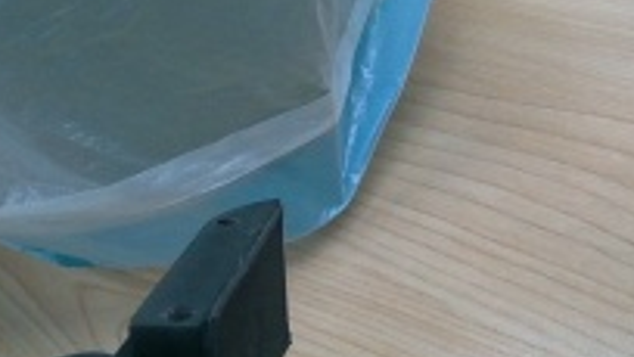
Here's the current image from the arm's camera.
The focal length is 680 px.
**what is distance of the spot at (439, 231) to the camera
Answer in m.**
~0.197 metres

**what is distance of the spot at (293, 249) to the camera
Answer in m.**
~0.213 metres

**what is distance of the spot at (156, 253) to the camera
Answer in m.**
~0.205 metres

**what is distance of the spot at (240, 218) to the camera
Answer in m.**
~0.108 metres

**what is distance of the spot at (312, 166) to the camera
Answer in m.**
~0.192 metres

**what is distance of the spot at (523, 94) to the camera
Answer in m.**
~0.230 metres

